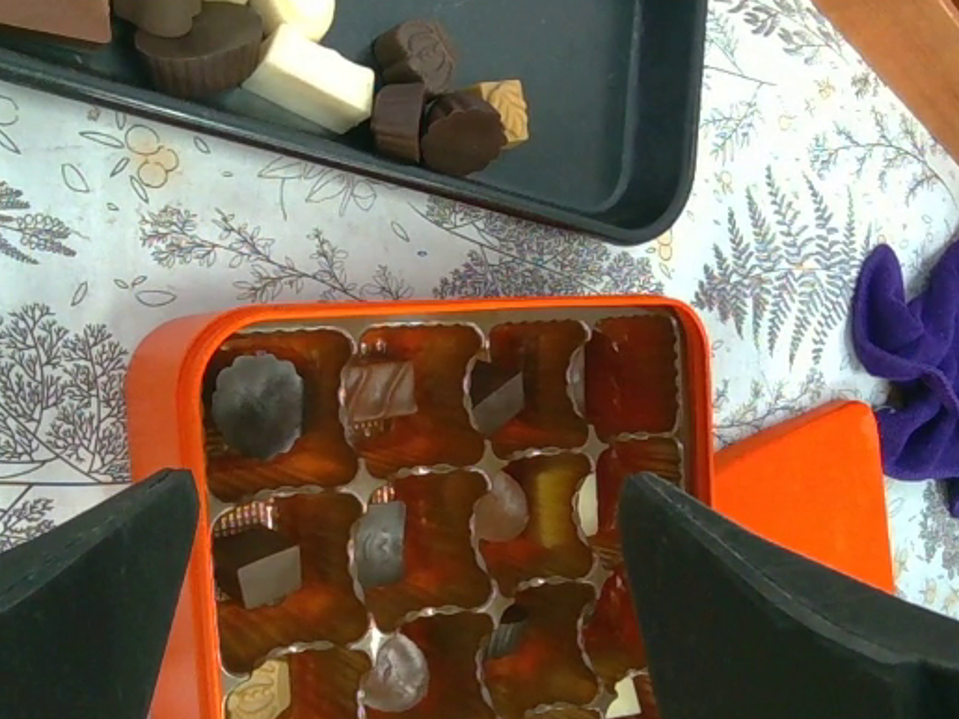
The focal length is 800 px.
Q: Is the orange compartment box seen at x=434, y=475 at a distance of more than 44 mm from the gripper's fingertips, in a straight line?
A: Yes.
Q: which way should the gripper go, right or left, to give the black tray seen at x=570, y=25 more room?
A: left
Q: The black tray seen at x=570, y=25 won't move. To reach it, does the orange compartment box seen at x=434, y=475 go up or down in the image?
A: up
